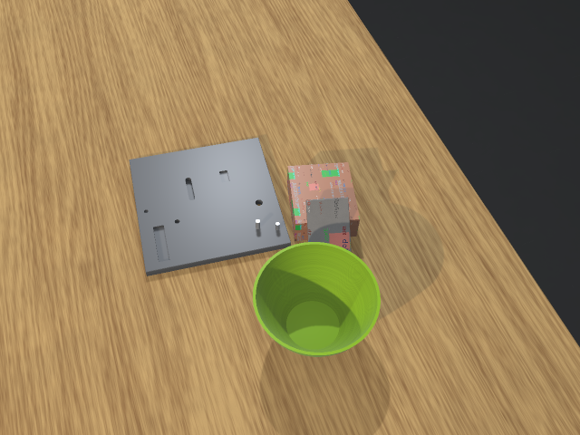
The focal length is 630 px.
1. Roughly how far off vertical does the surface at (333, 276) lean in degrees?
27
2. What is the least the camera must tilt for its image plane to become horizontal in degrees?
36
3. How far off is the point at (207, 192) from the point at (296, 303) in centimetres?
18.7
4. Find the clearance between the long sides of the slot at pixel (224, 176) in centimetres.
1.0
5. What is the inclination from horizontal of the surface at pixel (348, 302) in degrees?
61
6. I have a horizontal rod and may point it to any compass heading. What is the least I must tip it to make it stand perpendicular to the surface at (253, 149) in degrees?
90
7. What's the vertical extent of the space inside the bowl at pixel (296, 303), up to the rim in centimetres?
6.7
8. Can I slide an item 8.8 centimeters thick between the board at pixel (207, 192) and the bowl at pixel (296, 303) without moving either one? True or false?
False
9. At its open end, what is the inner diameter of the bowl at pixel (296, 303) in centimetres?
12.3
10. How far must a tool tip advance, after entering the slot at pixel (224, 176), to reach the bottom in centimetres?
0.3
